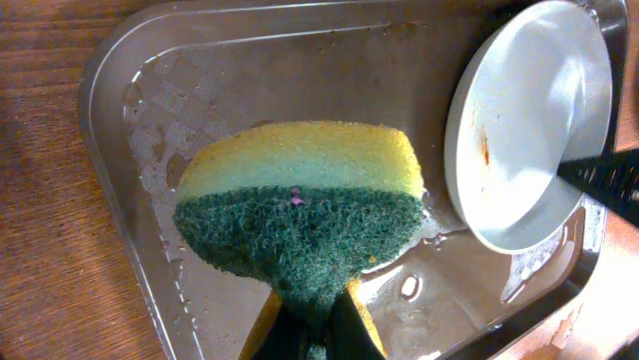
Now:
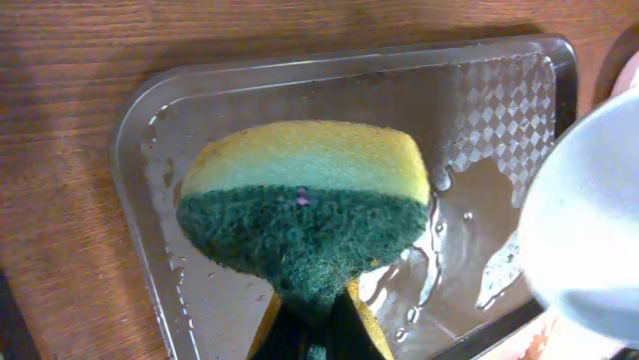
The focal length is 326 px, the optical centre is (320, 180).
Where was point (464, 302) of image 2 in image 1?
[492, 287]
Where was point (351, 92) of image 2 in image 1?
[377, 46]
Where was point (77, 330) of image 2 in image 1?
[56, 336]
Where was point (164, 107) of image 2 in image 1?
[150, 60]
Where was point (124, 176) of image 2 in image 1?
[103, 148]
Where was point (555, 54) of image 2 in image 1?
[603, 6]
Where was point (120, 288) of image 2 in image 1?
[106, 285]
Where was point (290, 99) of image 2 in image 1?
[305, 53]
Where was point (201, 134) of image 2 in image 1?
[198, 95]
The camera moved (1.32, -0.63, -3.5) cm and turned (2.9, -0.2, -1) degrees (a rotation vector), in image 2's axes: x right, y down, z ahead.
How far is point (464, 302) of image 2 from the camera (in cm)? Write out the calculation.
Match in image 1: (492, 287)
Lens distortion: small
With the camera's turn undone = (492, 287) rotated by (-2.9, 0.2, 1) degrees = (495, 309)
Parallax in x = 495 - 464 = 31 px
Pixels from centre = 495 - 320 = 175 px
Depth = (focal length * move right - pixels from centre * move ahead) / parallax = (326 * 1.32 - 175 * (-3.5)) / 31 = (430.32 - (-612.5)) / 31 = 1042.82 / 31 = 33.6 cm
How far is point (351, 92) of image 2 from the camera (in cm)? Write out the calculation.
Match in image 1: (377, 46)
Lens distortion: small
With the camera's turn undone = (377, 46) rotated by (-2.9, 0.2, 1) degrees = (379, 66)
Parallax in x = 379 - 351 = 28 px
Pixels from centre = 379 - 320 = 59 px
Depth = (focal length * move right - pixels from centre * move ahead) / parallax = (326 * 1.32 - 59 * (-3.5)) / 28 = (430.32 - (-206.5)) / 28 = 636.82 / 28 = 22.7 cm
